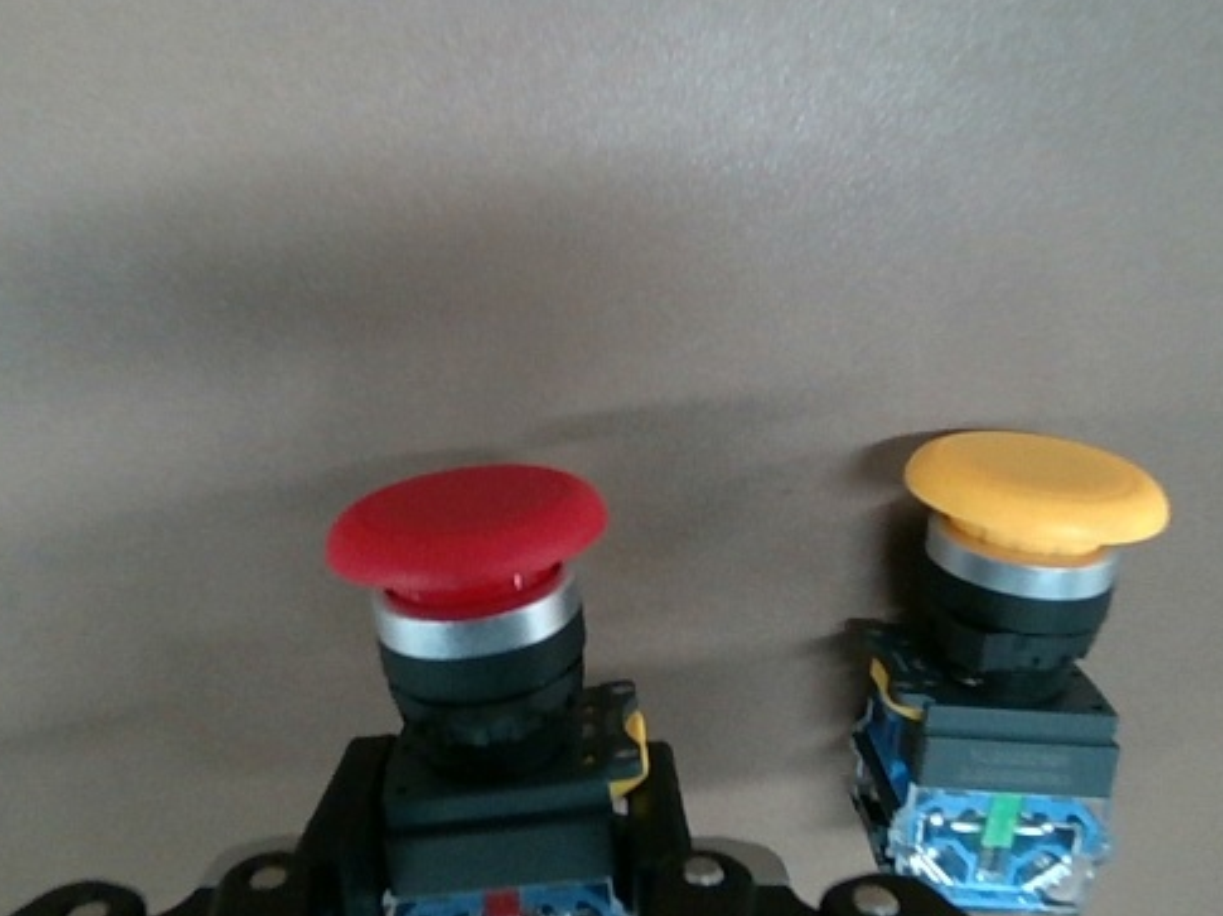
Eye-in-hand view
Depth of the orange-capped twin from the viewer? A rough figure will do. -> 149 millimeters.
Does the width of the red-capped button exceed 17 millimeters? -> Yes.
